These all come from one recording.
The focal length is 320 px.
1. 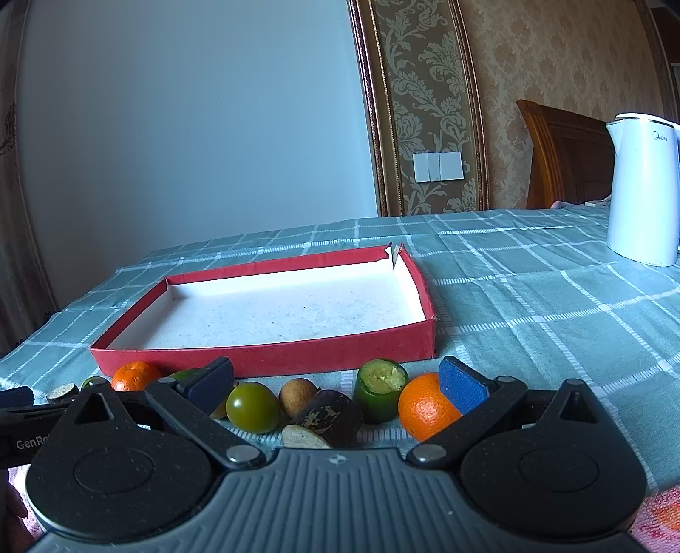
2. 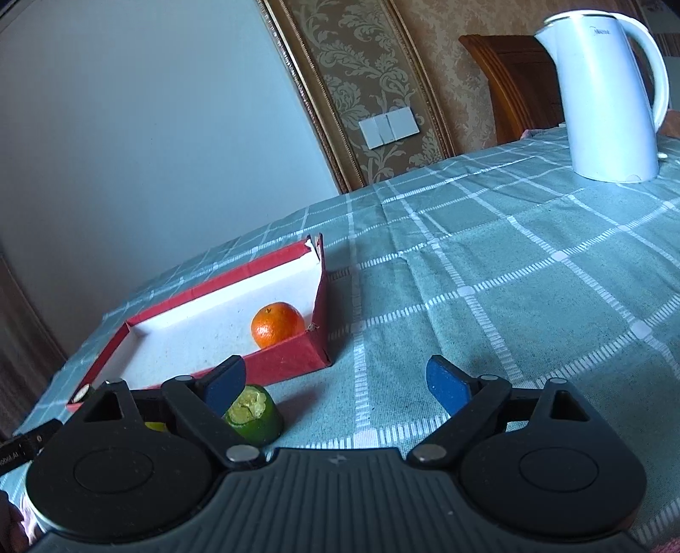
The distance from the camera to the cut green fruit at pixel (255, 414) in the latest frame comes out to seventeen centimetres.
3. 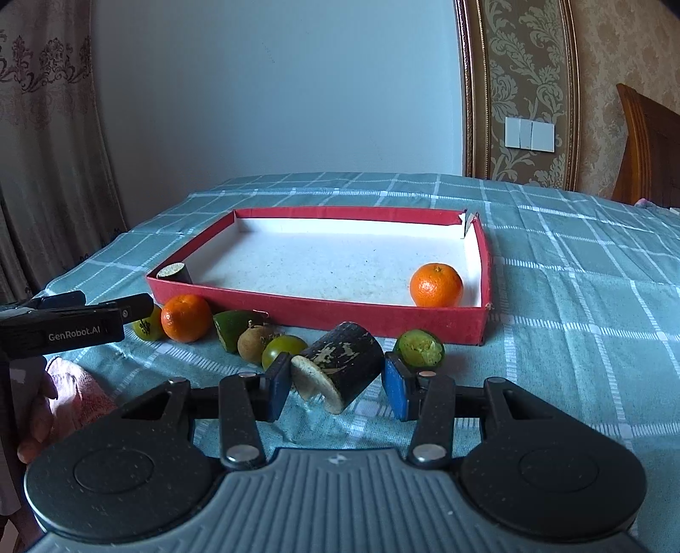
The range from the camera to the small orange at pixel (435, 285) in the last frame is twenty-three centimetres.
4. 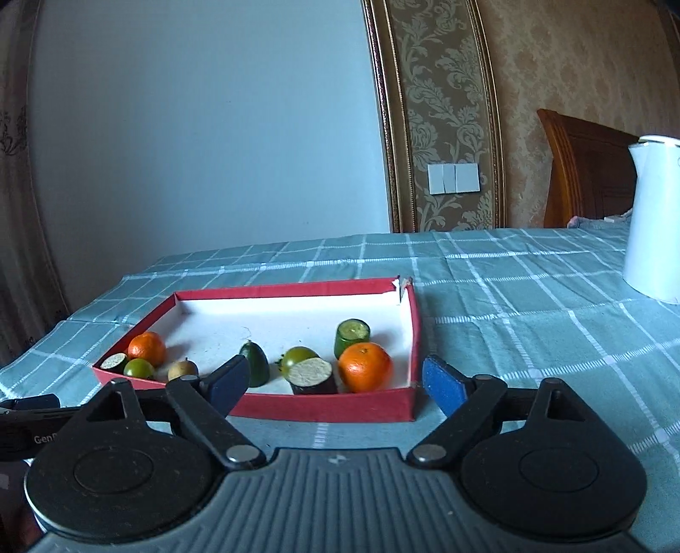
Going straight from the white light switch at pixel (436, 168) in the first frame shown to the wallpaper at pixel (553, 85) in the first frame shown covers seventy-nine centimetres.
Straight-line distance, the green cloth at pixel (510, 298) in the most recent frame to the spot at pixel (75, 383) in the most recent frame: fifty-six centimetres.
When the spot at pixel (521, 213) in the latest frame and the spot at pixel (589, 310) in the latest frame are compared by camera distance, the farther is the spot at pixel (521, 213) in the latest frame.
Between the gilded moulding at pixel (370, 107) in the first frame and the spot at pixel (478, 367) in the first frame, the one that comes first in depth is the spot at pixel (478, 367) in the first frame.
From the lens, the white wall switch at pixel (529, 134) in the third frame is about seventy-two centimetres away.
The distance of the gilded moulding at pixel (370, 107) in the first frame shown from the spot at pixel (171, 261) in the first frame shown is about sixty-six centimetres.
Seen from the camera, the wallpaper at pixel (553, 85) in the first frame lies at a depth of ninety-two centimetres.
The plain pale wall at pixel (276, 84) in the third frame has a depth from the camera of eighty centimetres.
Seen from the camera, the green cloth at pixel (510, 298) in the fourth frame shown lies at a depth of thirty-six centimetres.
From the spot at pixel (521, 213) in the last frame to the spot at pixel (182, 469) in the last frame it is one hundred twenty-one centimetres.
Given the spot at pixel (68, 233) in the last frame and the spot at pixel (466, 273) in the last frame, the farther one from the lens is the spot at pixel (68, 233) in the last frame.
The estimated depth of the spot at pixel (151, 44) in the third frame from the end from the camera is sixty-five centimetres.
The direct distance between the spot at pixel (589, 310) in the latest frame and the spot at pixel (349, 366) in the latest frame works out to thirty-one centimetres.
